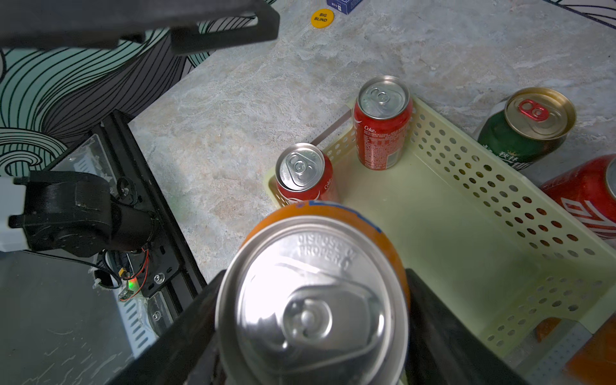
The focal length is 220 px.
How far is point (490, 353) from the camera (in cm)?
6.7
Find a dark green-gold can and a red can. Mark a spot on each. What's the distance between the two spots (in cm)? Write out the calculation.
Dark green-gold can: at (527, 126), depth ≈ 20.5 cm
Red can: at (383, 106), depth ≈ 24.4 cm
Difference in the image plane ≈ 12.7 cm
Depth difference = 24.4 - 20.5 = 3.9 cm
Total distance = √(difference in the image plane² + depth difference²) = √(12.7² + 3.9²) = 13.3 cm
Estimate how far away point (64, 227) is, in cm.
25.7
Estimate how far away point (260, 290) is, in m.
0.074
